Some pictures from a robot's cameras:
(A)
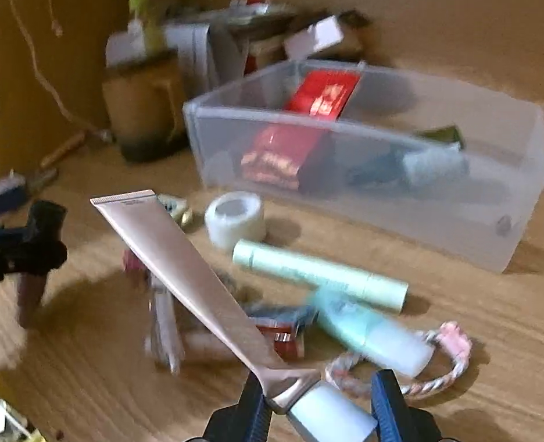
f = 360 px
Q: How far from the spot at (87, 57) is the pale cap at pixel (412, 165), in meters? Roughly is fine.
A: 0.51
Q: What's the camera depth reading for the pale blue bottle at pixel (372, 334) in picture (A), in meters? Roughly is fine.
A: 0.15
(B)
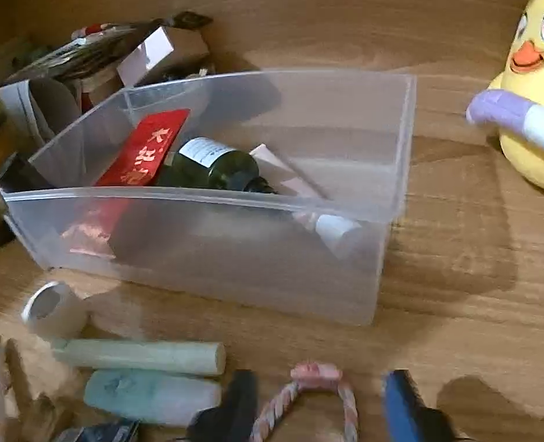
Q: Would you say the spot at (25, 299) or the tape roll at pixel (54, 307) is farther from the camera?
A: spot at (25, 299)
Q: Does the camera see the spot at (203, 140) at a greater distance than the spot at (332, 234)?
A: Yes
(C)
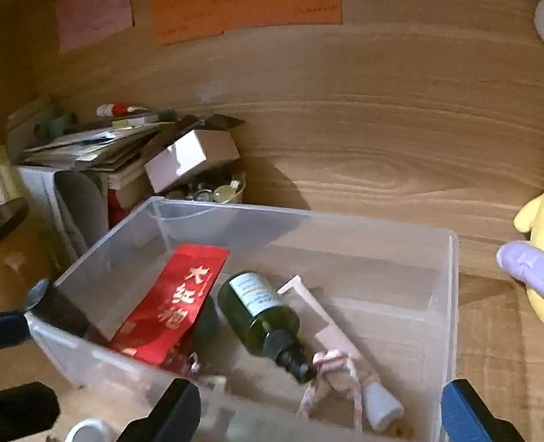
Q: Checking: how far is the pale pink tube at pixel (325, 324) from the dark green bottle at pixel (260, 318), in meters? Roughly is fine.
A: 0.05
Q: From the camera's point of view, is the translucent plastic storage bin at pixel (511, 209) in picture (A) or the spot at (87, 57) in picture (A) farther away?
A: spot at (87, 57) in picture (A)
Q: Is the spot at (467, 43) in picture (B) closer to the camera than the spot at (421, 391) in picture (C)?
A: No
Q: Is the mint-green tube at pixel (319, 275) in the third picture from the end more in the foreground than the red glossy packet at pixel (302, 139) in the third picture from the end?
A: Yes
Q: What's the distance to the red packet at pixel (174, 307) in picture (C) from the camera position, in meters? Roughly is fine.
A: 0.25
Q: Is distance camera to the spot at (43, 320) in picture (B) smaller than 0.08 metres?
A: No
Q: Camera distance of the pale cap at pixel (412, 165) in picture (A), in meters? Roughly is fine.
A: 0.19
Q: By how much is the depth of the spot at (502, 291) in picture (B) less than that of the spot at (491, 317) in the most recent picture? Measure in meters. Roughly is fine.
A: 0.08
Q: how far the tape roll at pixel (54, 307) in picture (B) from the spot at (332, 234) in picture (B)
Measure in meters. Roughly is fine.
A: 0.17
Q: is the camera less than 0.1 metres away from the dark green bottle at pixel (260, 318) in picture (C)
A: No
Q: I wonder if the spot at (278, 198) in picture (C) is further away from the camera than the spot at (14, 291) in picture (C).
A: Yes
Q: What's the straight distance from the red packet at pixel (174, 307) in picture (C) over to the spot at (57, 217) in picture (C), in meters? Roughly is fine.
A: 0.16
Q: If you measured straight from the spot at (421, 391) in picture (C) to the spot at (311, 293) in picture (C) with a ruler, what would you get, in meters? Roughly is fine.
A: 0.11
